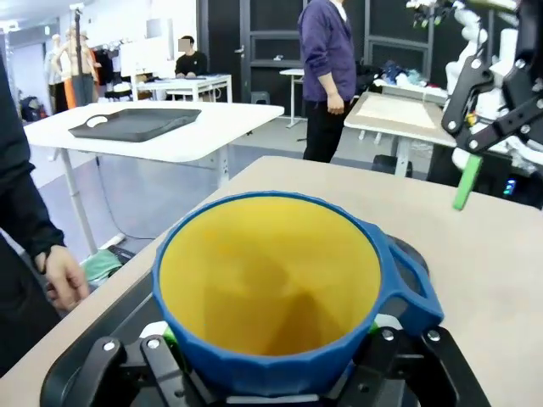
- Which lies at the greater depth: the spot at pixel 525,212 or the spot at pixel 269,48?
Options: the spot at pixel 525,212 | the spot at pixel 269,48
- the spot at pixel 269,48
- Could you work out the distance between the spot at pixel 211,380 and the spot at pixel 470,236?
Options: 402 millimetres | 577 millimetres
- 402 millimetres
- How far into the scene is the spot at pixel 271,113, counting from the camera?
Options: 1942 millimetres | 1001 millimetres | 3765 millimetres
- 1001 millimetres
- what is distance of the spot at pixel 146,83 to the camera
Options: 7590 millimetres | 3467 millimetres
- 3467 millimetres
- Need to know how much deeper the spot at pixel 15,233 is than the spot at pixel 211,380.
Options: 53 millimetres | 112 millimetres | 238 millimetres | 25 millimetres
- 238 millimetres
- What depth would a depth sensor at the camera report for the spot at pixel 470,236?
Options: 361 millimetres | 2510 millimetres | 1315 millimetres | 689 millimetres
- 361 millimetres
